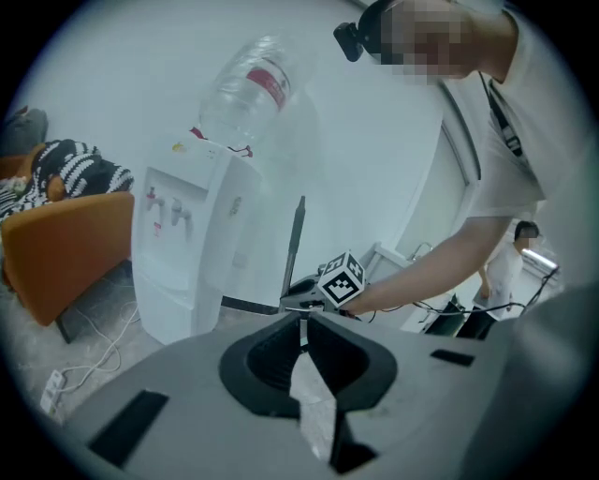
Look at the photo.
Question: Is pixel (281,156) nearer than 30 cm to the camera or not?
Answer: no

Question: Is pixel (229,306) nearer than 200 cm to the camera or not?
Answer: yes

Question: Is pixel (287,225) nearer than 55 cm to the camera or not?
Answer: no

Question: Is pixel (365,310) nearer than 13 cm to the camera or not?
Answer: no

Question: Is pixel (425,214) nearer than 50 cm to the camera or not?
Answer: no

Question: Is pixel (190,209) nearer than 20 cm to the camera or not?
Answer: no

